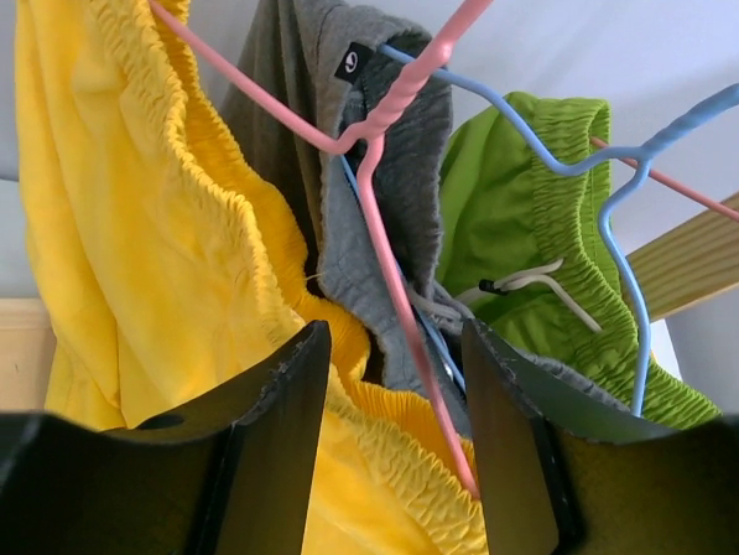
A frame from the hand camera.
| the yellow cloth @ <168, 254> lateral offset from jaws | left: 13.8 centimetres |
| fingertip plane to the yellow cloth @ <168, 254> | 10.8 centimetres |
